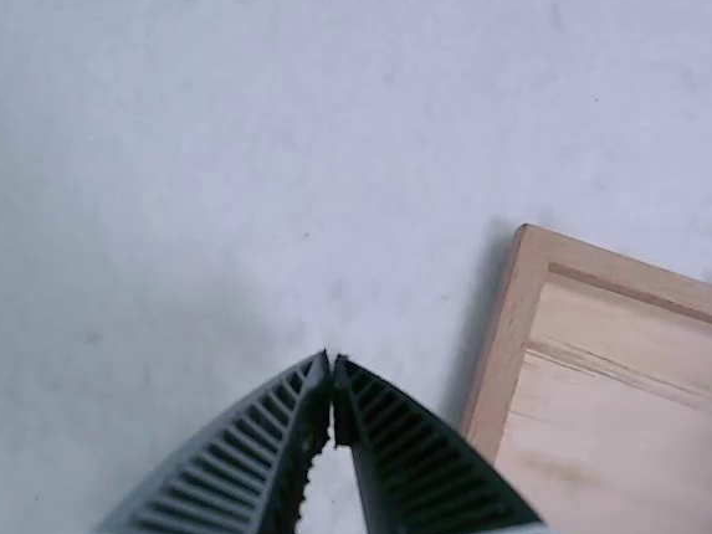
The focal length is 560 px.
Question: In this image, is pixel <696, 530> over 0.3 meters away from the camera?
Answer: No.

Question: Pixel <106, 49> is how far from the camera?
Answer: 16.6 centimeters.

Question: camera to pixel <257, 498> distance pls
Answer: 8.5 centimeters.

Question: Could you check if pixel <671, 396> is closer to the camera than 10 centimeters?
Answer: No.

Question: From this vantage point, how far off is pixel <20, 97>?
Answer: 16.2 centimeters.

